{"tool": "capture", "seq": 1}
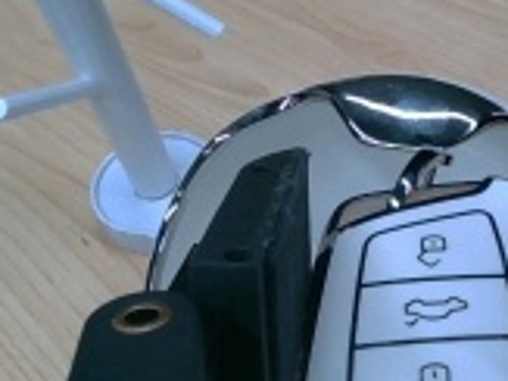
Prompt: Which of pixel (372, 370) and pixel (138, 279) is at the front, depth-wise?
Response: pixel (372, 370)

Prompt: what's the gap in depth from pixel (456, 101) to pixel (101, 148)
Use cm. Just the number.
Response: 17.8

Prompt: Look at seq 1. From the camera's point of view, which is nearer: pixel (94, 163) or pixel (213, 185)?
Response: pixel (213, 185)

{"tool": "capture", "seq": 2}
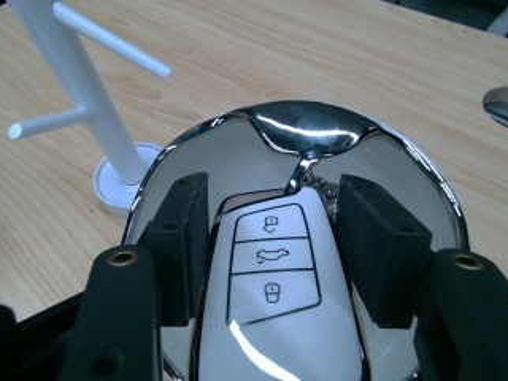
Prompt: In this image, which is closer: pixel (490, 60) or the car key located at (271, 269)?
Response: car key located at (271, 269)

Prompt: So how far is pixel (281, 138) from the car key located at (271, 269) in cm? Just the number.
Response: 4.2

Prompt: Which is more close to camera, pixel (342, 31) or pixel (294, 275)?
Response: pixel (294, 275)

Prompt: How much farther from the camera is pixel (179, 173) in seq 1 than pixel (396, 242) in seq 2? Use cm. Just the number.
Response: 24.3

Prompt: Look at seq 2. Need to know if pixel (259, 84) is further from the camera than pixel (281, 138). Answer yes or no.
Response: yes

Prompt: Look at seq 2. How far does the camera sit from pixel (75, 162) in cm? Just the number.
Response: 27.5

